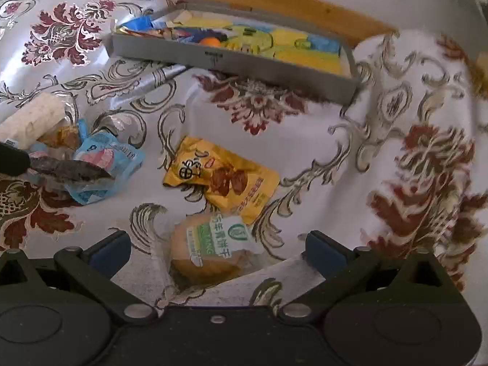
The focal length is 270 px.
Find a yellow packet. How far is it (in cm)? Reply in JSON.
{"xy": [240, 186], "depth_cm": 24.3}
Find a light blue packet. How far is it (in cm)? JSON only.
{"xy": [101, 149], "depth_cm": 25.3}
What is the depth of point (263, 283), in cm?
13.1
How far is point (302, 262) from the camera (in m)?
0.14
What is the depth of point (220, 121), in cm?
28.5
